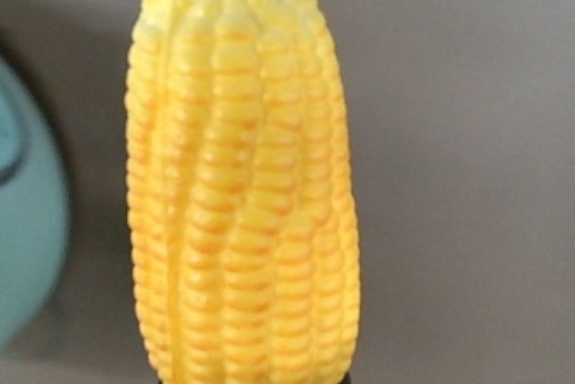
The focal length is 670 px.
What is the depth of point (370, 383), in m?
0.425
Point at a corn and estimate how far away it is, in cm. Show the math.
Position in the image: (240, 200)
Edges: (127, 200), (349, 182)
Apparent size = sqrt((349 - 127)^2 + (200 - 182)^2) = 223 px
Physical size ≈ 4.1 cm
Depth = focal length * physical size / apparent size = 670 * 4.1 / 223 = 12.3 cm
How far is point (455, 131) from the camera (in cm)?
35.6
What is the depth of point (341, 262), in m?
0.125
